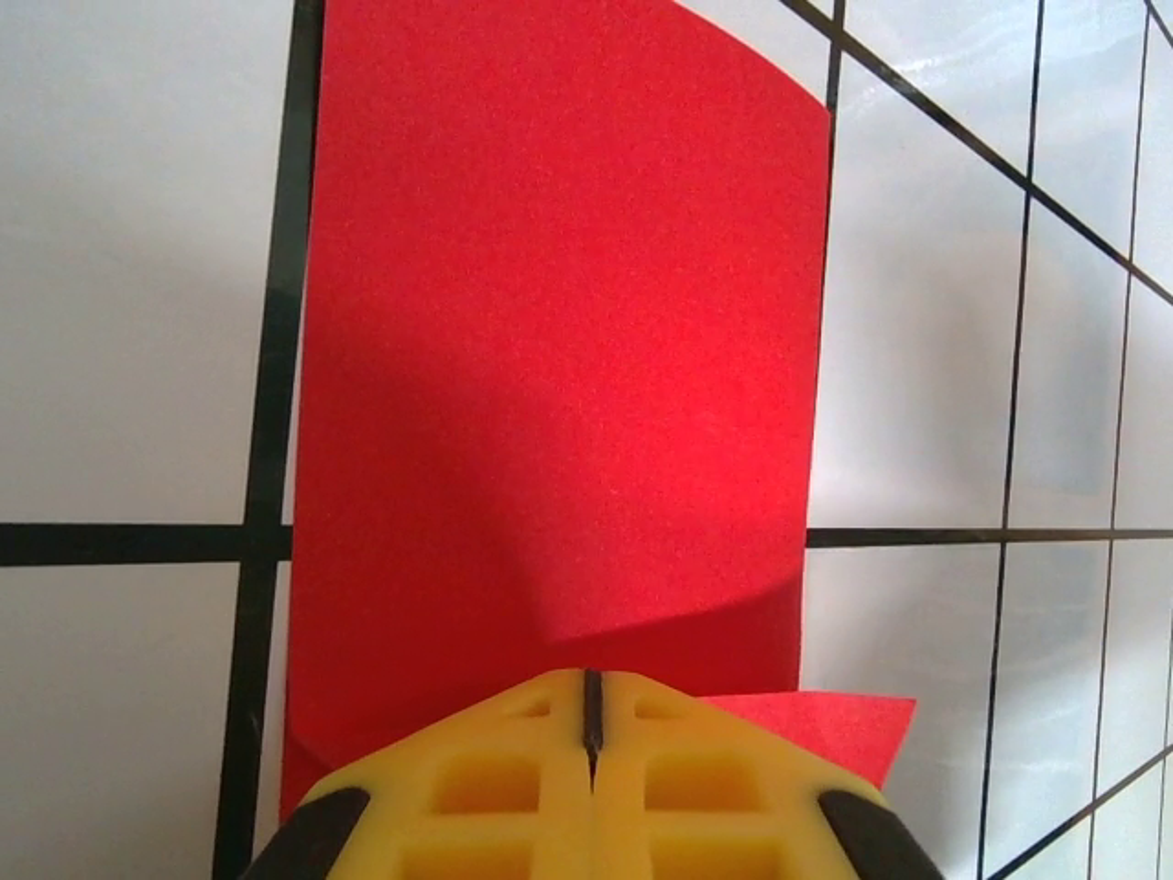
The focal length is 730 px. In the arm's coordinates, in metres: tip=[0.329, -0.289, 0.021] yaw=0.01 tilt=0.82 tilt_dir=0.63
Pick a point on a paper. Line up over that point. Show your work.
Paper: at (552, 330)
Where the gripper would land: (539, 684)
Error right in the image ≈ 0.001 m
Error up in the image ≈ 0.050 m
Image right, in the arm's axes = (cos(yaw), sin(yaw)) = (cos(0.01), sin(0.01)) = (1.000, 0.010)
Image up, in the arm's axes = (-sin(yaw), cos(yaw)) = (-0.010, 1.000)
Move = error right × image right + error up × image up = 0.001 × (1.000, 0.010) + 0.050 × (-0.010, 1.000) = (0.001, 0.050) m
Goal = tip + move = (0.329, -0.289) + (0.001, 0.050) = (0.330, -0.239) m
Distance to move = √(0.001² + 0.050²) = 0.050 m
Already lined up (within 0.02 m)? 0.050 ≥ 0.02, so no
